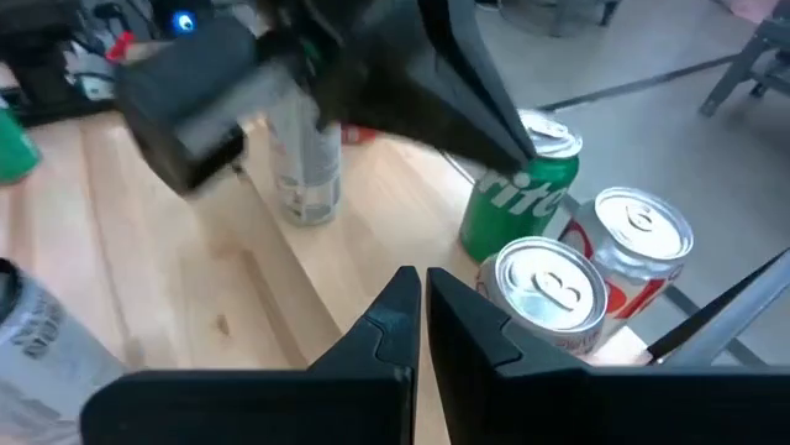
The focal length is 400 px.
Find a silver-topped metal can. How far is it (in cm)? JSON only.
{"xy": [538, 279], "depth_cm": 19.2}
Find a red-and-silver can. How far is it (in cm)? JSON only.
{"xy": [626, 229], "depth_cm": 22.1}
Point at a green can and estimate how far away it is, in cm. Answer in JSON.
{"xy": [514, 203], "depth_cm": 28.2}
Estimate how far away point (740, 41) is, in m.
3.138
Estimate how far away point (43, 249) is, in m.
0.373
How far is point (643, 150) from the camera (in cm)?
203.5
